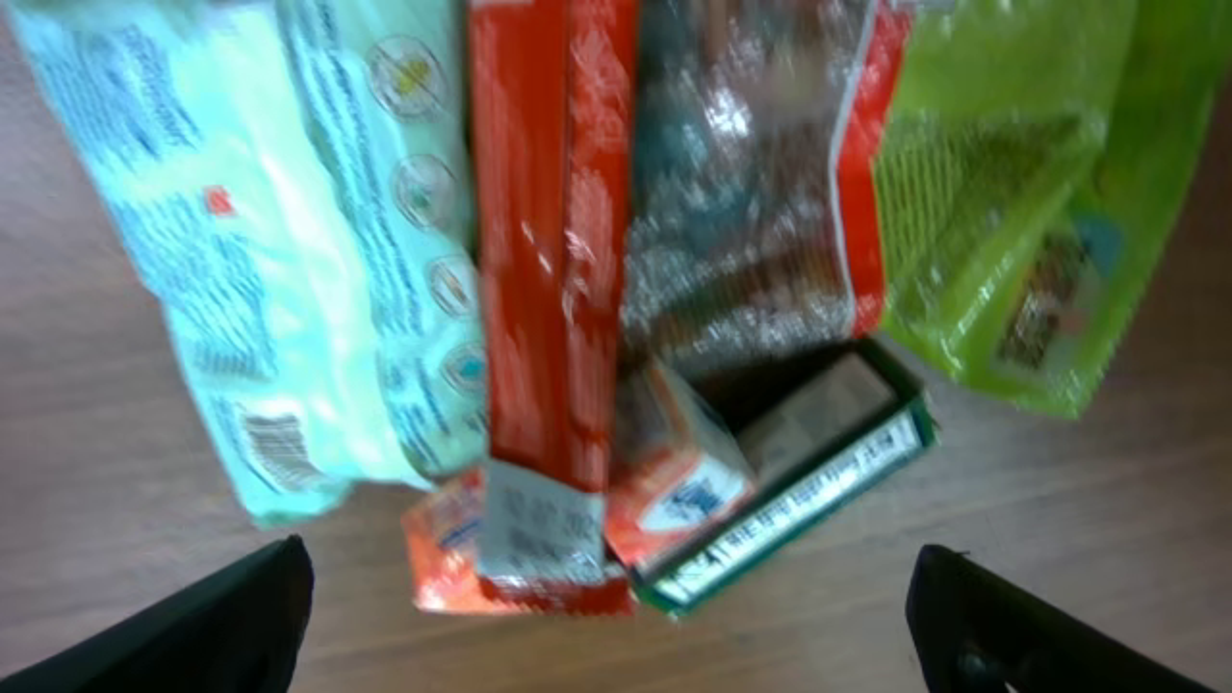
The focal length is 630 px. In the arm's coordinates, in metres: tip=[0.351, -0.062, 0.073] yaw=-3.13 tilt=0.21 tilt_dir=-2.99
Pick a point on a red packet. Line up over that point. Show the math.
Red packet: pixel (553, 47)
Going straight down, the gripper lands at: (576, 459)
Gap right in the image ≈ -0.001 m
Gap up in the image ≈ 0.074 m
Image right, in the arm's axes = (cos(yaw), sin(yaw)) = (cos(-3.13), sin(-3.13)) = (-1.000, -0.012)
Image up, in the arm's axes = (-sin(yaw), cos(yaw)) = (0.012, -1.000)
Move = gap right × image right + gap up × image up = -0.001 × (-1.000, -0.012) + 0.074 × (0.012, -1.000) = (0.002, -0.074) m
Target = tip + move = (0.351, -0.062) + (0.002, -0.074) = (0.353, -0.136) m
Length of the move = √(0.002² + (-0.074)²) = 0.074 m
Lined up before moving (within 0.02 m)? 0.074 ≥ 0.02, so no
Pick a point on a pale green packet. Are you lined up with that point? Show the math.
Pale green packet: pixel (1042, 147)
Going straight down, the gripper lands at: (576, 459)
Gap right in the image ≈ 0.103 m
Gap up in the image ≈ 0.057 m
Image right, in the arm's axes = (cos(yaw), sin(yaw)) = (cos(-3.13), sin(-3.13)) = (-1.000, -0.012)
Image up, in the arm's axes = (-sin(yaw), cos(yaw)) = (0.012, -1.000)
Move = gap right × image right + gap up × image up = 0.103 × (-1.000, -0.012) + 0.057 × (0.012, -1.000) = (-0.102, -0.058) m
Target = tip + move = (0.351, -0.062) + (-0.102, -0.058) = (0.249, -0.120) m
Length of the move = √((-0.102)² + (-0.058)²) = 0.117 m
Lined up (within 0.02 m)? 0.117 ≥ 0.02, so no
